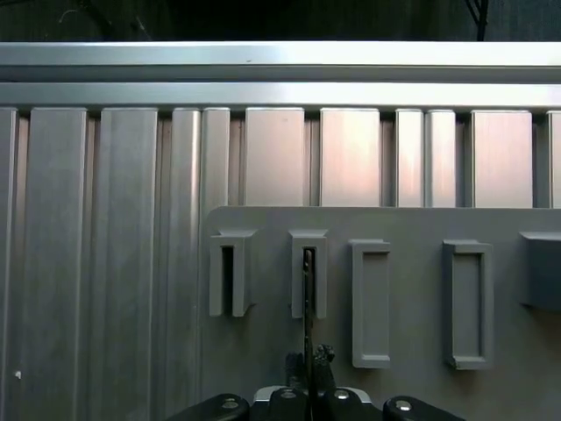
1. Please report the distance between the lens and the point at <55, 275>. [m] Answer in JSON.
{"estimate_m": 0.184}
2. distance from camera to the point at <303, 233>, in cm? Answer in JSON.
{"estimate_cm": 16.9}
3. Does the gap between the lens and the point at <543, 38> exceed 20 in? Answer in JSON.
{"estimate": true}
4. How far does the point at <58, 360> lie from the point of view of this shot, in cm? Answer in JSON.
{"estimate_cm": 18.3}
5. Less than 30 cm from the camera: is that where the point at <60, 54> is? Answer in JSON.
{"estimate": true}
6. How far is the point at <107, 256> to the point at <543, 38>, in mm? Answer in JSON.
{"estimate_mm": 1304}
